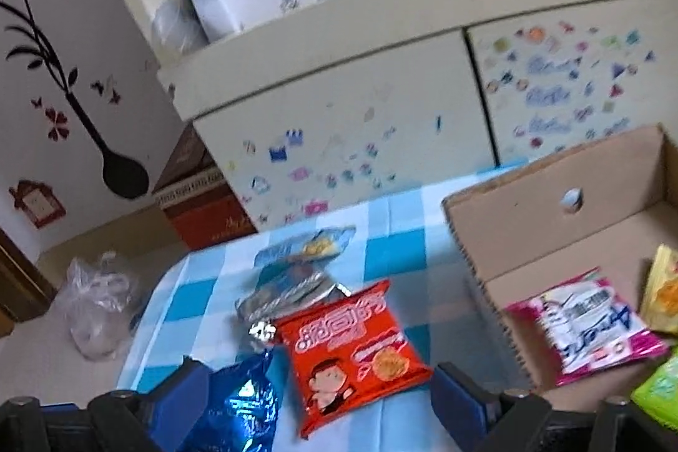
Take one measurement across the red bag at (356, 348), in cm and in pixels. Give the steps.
Real span ≈ 7.9 cm
Opposite edges: (293, 378), (401, 328)
Span in pixels = √((401 - 293)² + (378 - 328)²) = 119 px
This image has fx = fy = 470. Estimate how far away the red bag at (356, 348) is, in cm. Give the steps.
Depth = focal length × real span / span in pixels = 470 × 7.9 / 119 = 31.2 cm
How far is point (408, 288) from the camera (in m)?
0.356
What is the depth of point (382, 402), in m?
0.291
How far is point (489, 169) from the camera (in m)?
0.423
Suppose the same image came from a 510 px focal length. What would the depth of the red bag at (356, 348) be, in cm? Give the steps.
Depth = focal length × real span / span in pixels = 510 × 7.9 / 119 = 33.9 cm
